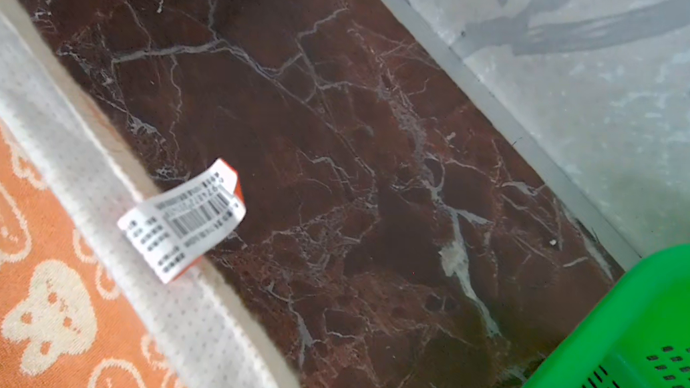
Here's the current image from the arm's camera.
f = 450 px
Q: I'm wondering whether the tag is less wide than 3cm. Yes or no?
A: yes
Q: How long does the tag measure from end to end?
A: 2.9cm
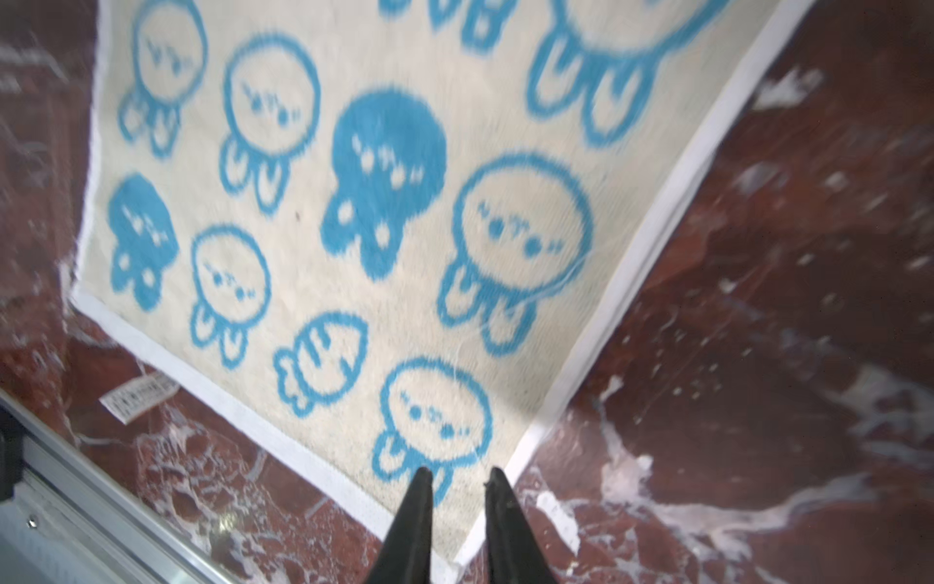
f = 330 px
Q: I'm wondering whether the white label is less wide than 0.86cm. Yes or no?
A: no
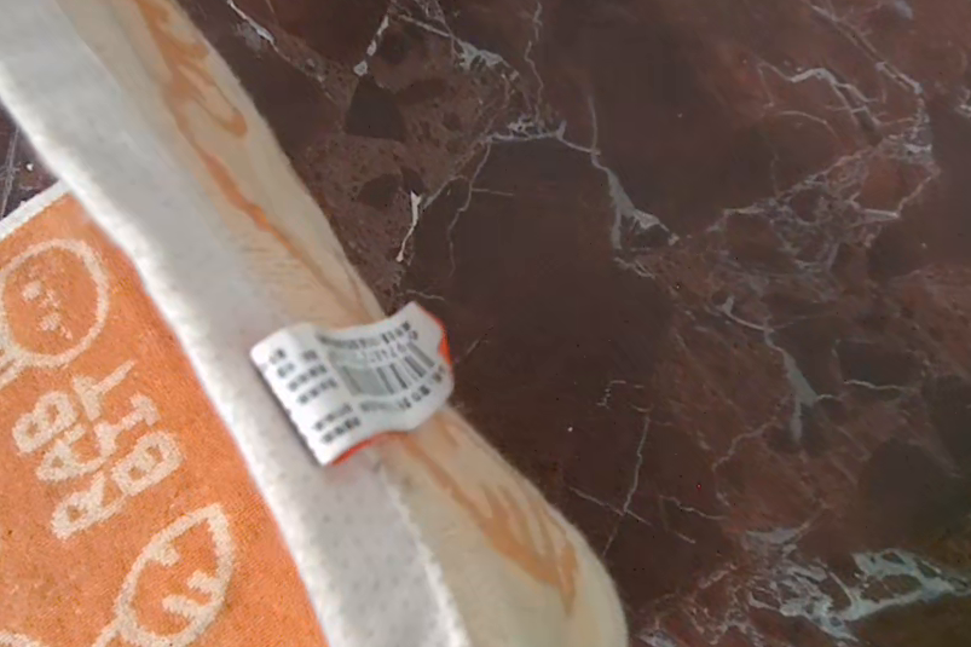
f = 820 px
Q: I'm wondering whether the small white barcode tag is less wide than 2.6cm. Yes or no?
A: yes
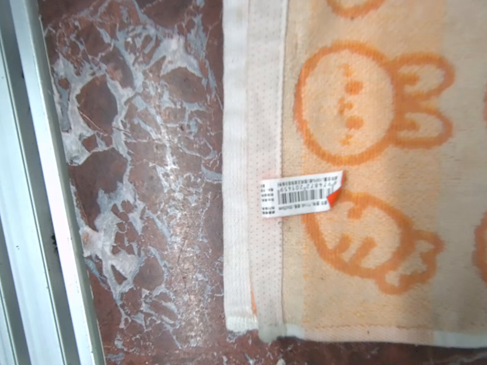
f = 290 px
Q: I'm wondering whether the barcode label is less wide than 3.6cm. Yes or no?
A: yes
